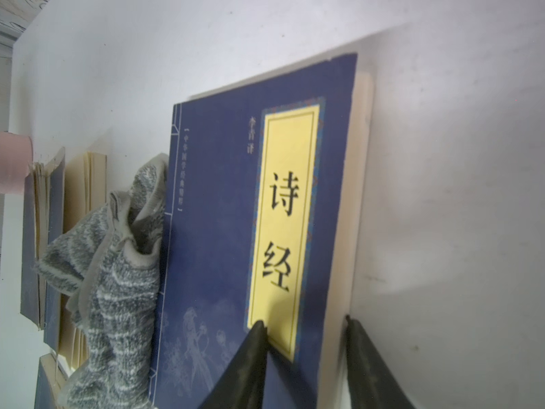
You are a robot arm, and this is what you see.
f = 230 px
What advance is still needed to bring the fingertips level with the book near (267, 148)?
4.1 centimeters
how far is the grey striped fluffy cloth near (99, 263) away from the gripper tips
13.9 centimeters
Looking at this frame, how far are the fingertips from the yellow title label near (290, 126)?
8.1 centimeters
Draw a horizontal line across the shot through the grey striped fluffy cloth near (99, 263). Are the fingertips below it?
yes
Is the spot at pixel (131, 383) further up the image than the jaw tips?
no
